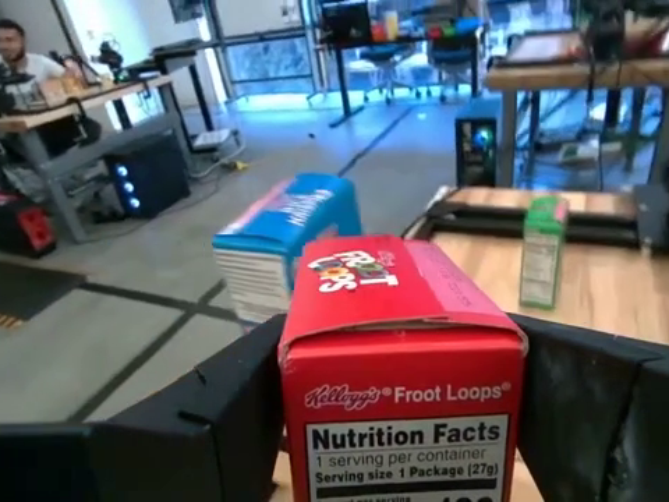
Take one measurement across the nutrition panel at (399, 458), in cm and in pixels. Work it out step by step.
True size ≈ 3.7 cm
Edges: (308, 458), (505, 458)
Size in pixels = 505 - 308 = 197 px
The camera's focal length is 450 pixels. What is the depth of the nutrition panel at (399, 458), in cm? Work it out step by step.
Distance = focal length · true size / size in pixels = 450 · 3.7 / 197 = 8.5 cm
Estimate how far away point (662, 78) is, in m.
1.57
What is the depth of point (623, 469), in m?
0.06
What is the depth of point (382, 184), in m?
3.15
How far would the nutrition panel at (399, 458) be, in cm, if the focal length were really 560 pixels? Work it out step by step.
Distance = focal length · true size / size in pixels = 560 · 3.7 / 197 = 10.5 cm
